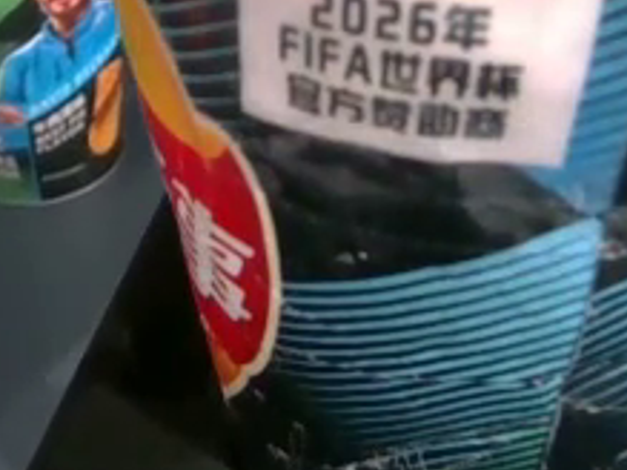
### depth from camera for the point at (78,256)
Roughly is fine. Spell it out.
thirty-four centimetres

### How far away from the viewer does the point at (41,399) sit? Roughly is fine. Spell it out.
thirty centimetres

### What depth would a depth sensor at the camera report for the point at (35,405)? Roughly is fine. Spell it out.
thirty centimetres

